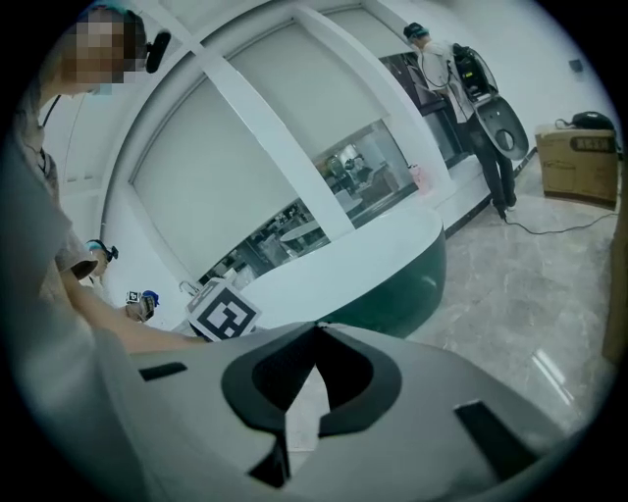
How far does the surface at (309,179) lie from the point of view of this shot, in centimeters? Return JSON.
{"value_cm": 93.5}

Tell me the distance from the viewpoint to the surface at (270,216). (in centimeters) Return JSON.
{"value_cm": 116.1}

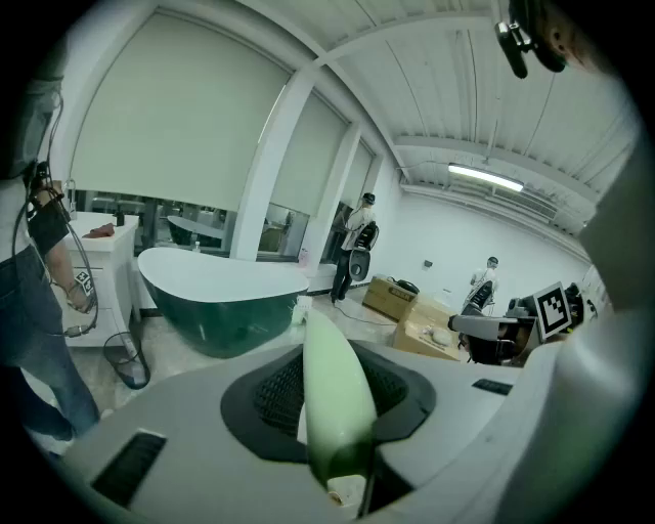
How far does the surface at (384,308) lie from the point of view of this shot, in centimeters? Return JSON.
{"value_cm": 232.1}

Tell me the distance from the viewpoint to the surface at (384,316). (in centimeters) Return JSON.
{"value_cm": 230.4}

